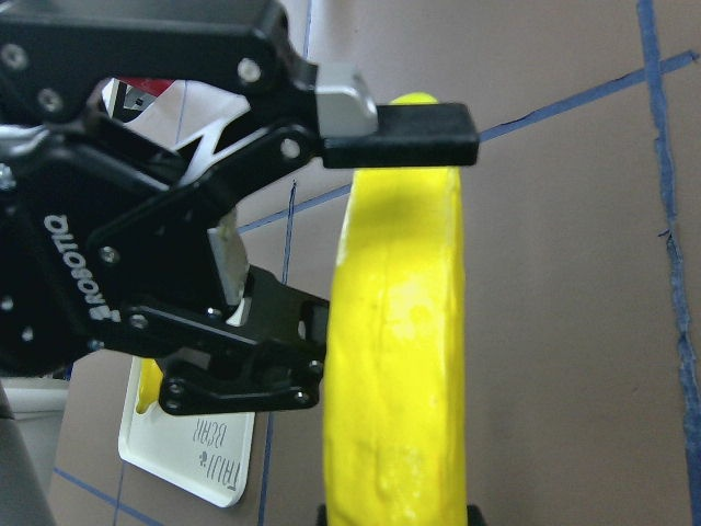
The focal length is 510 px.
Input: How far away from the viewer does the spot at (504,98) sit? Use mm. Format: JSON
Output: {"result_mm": 414}
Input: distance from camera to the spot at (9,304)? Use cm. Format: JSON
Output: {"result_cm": 15.9}
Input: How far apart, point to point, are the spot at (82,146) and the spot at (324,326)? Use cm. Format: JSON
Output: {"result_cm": 10.7}
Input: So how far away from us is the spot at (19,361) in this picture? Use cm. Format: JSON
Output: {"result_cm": 17.2}
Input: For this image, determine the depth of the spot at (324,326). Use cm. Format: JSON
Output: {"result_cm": 20.2}
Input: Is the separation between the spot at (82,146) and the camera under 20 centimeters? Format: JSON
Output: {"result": true}
